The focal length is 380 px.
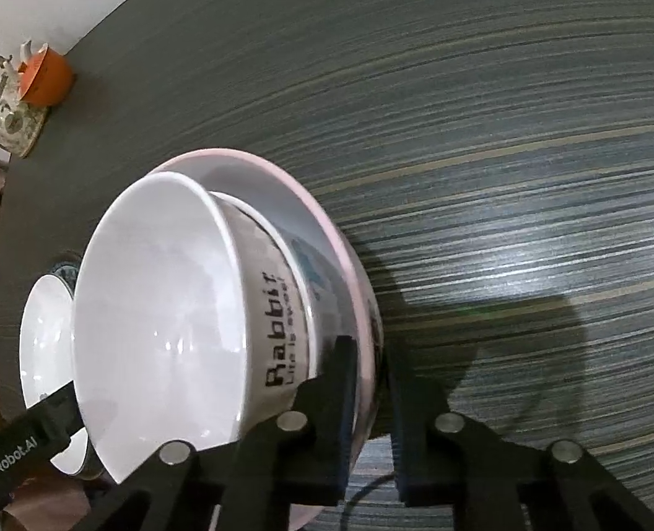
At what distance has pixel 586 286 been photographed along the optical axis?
13.5 centimetres

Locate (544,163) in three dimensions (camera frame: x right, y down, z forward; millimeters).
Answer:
(98, -46, 149)

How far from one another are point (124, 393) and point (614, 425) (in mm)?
205

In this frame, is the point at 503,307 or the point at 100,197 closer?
the point at 503,307

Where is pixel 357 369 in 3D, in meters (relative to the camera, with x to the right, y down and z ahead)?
(0.008, 0.029, 0.106)

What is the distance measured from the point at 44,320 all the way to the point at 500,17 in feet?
1.359

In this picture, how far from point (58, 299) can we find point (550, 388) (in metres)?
0.338

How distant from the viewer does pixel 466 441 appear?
2.70 inches

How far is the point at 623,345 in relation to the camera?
124mm

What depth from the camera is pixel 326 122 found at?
20.1 cm

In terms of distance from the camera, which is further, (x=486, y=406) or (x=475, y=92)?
(x=475, y=92)

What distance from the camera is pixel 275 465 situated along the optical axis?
66mm

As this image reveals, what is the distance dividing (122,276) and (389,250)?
0.119 m

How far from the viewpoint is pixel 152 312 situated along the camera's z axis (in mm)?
148

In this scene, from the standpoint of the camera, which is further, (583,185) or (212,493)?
(583,185)

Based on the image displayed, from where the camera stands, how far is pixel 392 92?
0.611 ft

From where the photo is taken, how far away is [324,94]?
8.05 inches

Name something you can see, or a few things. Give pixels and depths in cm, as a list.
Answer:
- bowl (170,332): 15.0 cm
